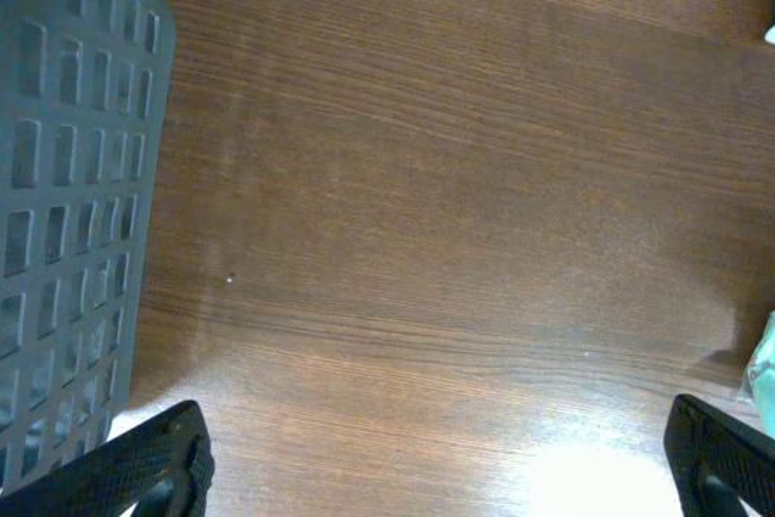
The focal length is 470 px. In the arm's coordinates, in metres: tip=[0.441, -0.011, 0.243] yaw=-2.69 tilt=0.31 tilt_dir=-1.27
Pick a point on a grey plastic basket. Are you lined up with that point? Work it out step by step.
Grey plastic basket: pixel (76, 55)
Going straight down, the gripper lands at: (423, 254)
Offset right in the image ≈ -0.162 m
Offset up in the image ≈ 0.108 m
Image right, in the arm's axes = (cos(yaw), sin(yaw)) = (cos(-2.69), sin(-2.69)) = (-0.900, -0.436)
Image up, in the arm's axes = (-sin(yaw), cos(yaw)) = (0.436, -0.900)
Move = offset right × image right + offset up × image up = -0.162 × (-0.900, -0.436) + 0.108 × (0.436, -0.900) = (0.193, -0.027) m
Target = tip + move = (0.441, -0.011) + (0.193, -0.027) = (0.634, -0.038) m
Distance to move = √(0.193² + (-0.027)²) = 0.195 m
Lined up (within 0.02 m)? 0.195 ≥ 0.02, so no
